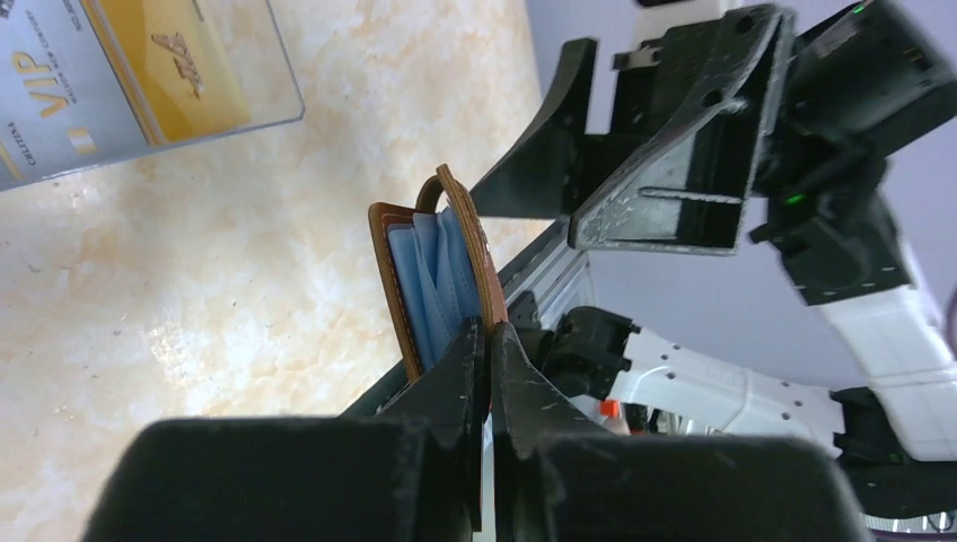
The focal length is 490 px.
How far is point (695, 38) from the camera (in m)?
0.22
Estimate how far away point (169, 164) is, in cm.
26.9
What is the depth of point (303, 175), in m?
0.34
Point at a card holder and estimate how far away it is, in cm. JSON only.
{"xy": [430, 239], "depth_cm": 14.7}
